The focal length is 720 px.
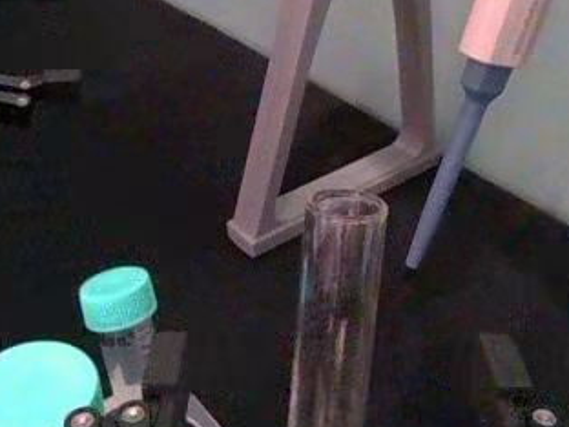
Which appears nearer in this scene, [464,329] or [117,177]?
[464,329]

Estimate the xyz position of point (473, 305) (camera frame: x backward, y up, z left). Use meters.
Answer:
(-0.401, -0.050, -0.104)

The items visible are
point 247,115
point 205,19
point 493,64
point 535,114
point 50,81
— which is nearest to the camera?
point 493,64

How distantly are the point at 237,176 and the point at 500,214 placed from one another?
176mm

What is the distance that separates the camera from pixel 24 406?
0.611ft

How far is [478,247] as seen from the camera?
0.44 metres

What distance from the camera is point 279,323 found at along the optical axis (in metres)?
0.39

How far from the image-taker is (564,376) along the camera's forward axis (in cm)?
36.2

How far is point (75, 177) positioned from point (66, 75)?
0.483ft

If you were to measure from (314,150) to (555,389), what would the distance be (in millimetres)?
239

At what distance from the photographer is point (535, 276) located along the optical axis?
0.42 m

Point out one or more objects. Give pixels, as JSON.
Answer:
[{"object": "test tube", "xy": [332, 327]}]

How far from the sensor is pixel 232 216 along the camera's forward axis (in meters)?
0.46

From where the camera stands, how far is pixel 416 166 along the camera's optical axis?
49.3cm

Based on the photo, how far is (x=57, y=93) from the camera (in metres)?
0.35

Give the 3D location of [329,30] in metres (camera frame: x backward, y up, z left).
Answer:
(-0.569, 0.149, -0.036)

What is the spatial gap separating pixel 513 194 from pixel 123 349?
332 mm

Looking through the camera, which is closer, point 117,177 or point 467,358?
point 467,358
